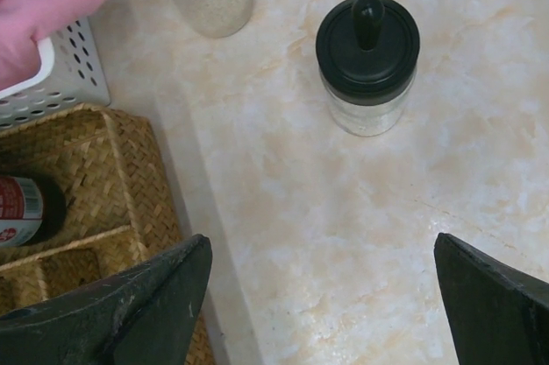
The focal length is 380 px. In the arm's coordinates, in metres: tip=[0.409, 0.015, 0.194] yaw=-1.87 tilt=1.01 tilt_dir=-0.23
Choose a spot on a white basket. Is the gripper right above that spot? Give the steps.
White basket: at (67, 83)
Where the gripper would land: (348, 242)
Error right in the image ≈ -0.217 m
Error up in the image ≈ 0.123 m
Image right, in the arm's axes = (cos(yaw), sin(yaw)) = (cos(-1.87), sin(-1.87)) = (-0.295, -0.956)
Image up, in the arm's axes = (-sin(yaw), cos(yaw)) = (0.956, -0.295)
Move = error right * image right + error up * image up = -0.217 * (-0.295, -0.956) + 0.123 * (0.956, -0.295) = (0.182, 0.171) m
New position = tip + move = (0.409, 0.015) + (0.182, 0.171) = (0.591, 0.186) m
Distance to move = sqrt(0.182^2 + 0.171^2) = 0.250 m
Lined up (within 0.02 m)? 0.250 >= 0.02, so no
